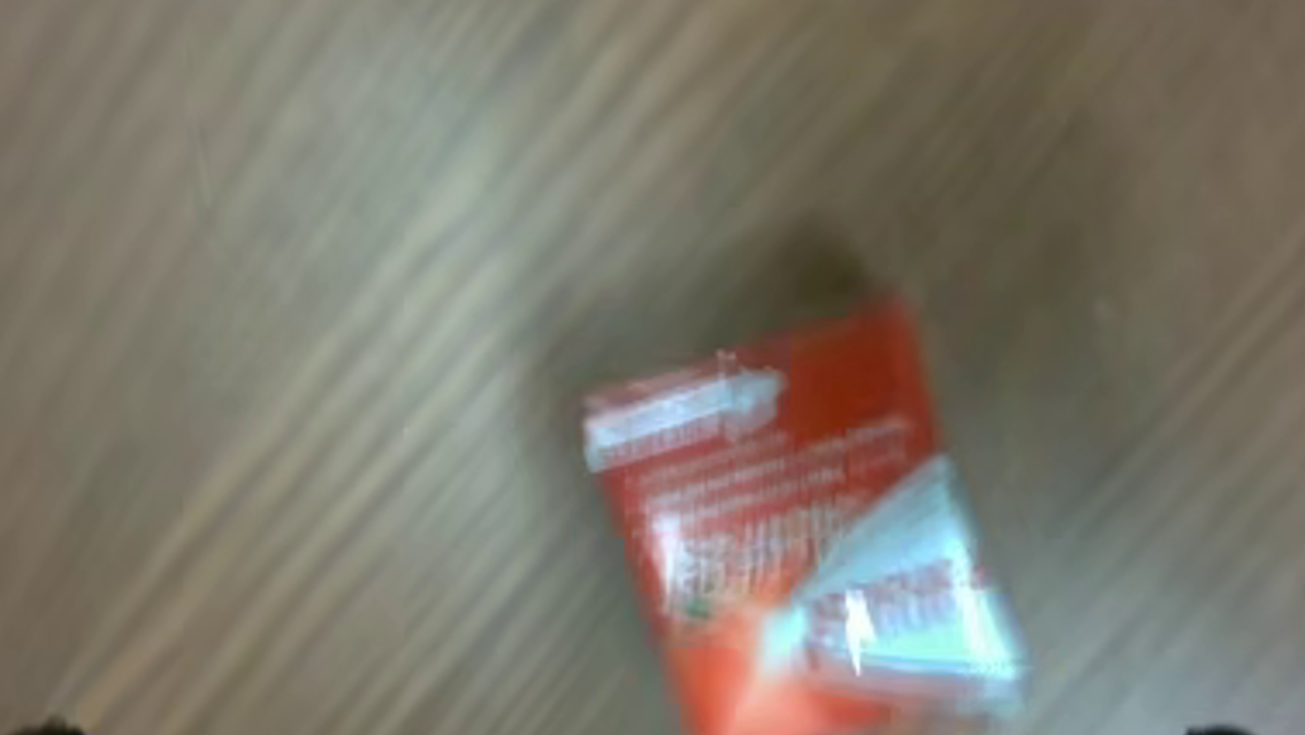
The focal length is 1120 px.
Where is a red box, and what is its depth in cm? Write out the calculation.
Pixel: (799, 543)
Opposite edges: (735, 352), (863, 731)
Apparent size = √((863 − 735)² + (731 − 352)²) = 400 px
Real size ≈ 8.3 cm
Depth = focal length × real size ÷ apparent size = 1120 × 8.3 ÷ 400 = 23.2 cm
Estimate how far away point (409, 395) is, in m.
0.258
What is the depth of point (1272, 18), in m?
0.239
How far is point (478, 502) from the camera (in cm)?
26.1
